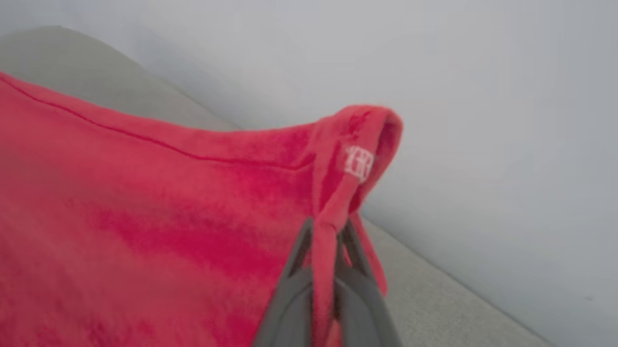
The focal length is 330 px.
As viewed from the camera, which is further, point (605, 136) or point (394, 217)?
point (394, 217)

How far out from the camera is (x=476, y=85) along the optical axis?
12.33 inches

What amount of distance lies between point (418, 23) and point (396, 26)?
22 mm

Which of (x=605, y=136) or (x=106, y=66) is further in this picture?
(x=106, y=66)

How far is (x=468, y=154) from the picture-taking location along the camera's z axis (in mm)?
372

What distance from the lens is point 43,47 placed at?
0.533m

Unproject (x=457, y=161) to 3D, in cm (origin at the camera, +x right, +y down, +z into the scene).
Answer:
(17.6, -1.4, 38.7)

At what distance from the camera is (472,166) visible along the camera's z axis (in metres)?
0.381

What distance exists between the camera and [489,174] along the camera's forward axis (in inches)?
14.79

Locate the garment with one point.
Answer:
(91,228)

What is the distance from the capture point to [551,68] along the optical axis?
268 mm

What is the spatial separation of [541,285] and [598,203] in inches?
5.74

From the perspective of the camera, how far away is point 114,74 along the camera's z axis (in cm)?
52.3

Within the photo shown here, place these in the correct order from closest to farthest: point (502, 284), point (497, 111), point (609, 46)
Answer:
point (609, 46)
point (497, 111)
point (502, 284)

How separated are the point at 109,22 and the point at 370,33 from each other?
50.5 centimetres

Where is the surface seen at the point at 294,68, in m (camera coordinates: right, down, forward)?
(-0.018, -0.135, 0.423)

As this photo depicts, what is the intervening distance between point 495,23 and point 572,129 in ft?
0.410

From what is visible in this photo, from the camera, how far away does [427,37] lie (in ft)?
1.004
